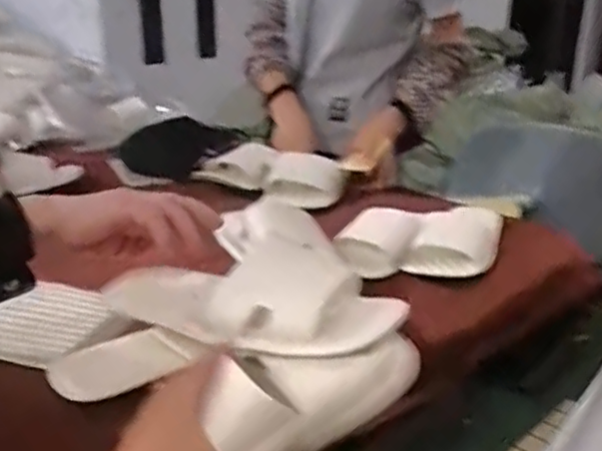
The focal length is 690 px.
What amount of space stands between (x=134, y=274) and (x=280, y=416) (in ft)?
0.808

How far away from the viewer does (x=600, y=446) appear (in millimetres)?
704

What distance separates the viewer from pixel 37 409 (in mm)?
692

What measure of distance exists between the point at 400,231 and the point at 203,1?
1.543m

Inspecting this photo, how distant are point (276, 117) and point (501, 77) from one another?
1.128 m

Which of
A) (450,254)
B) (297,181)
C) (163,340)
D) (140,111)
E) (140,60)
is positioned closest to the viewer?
(163,340)

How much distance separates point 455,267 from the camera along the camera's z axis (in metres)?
0.877

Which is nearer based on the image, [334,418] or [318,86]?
[334,418]

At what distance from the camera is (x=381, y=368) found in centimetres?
54.2

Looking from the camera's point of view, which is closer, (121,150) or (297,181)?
(297,181)

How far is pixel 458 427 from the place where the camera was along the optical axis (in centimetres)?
74.9

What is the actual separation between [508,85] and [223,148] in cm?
119.2

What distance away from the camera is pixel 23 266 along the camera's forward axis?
0.578 meters

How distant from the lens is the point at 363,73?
125.9 cm

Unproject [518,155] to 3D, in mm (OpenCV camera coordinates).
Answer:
(523, -169, 1666)

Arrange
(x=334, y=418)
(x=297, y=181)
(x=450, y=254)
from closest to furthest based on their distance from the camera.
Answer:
(x=334, y=418)
(x=450, y=254)
(x=297, y=181)

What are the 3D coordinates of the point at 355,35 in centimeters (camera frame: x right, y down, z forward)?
(9.8, -33.7, 124.3)

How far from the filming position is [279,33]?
51.12 inches

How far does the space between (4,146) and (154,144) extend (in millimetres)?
282

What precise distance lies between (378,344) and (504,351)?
0.324m

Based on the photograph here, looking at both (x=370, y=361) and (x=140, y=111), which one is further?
(x=140, y=111)

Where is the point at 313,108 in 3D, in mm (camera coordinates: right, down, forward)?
(24, -215, 1283)

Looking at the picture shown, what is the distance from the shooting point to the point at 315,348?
1.748 ft
